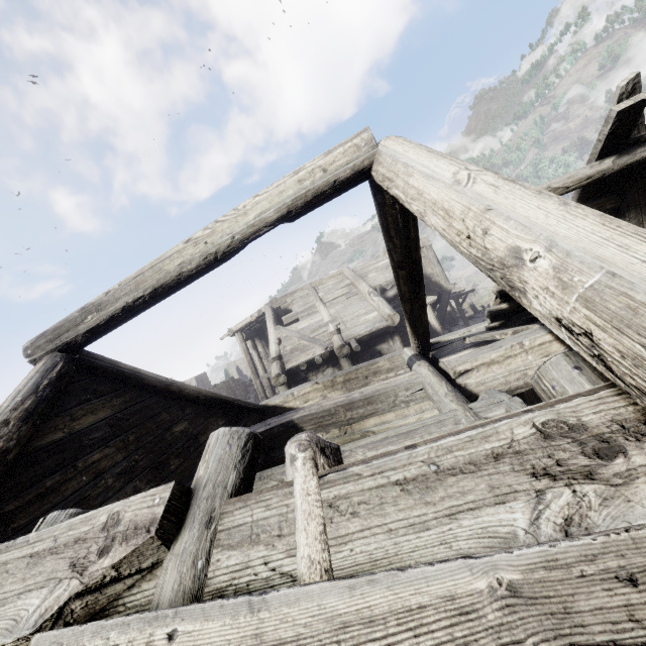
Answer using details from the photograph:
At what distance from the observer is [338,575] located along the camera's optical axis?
3.38 feet

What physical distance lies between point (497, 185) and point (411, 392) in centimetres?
441

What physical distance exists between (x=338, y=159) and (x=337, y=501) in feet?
9.92

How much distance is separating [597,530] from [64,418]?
493 centimetres

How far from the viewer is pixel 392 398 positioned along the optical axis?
562 cm

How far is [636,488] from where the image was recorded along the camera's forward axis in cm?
93

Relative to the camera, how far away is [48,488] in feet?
11.2

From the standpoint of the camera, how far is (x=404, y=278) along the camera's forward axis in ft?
15.7

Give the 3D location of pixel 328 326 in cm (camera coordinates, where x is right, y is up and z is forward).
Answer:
(23, -14, 1315)

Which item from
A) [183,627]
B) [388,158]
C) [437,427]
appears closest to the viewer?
[183,627]

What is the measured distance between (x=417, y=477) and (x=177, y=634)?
89 centimetres

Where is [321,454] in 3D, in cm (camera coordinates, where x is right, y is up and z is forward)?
(-1, -59, 145)

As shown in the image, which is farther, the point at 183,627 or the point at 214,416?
the point at 214,416

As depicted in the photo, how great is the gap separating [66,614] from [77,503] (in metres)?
3.19

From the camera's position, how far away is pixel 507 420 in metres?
1.24

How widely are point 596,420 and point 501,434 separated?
0.30 metres

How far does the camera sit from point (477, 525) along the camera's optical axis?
1.00m

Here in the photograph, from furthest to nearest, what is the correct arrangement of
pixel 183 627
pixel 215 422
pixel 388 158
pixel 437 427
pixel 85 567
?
pixel 215 422 > pixel 437 427 > pixel 388 158 > pixel 85 567 > pixel 183 627

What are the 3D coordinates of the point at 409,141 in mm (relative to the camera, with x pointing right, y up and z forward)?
(757, 1590, 2834)

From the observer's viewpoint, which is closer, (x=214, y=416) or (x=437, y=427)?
(x=437, y=427)

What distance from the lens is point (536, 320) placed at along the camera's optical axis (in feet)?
21.0

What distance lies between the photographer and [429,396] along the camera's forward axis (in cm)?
498
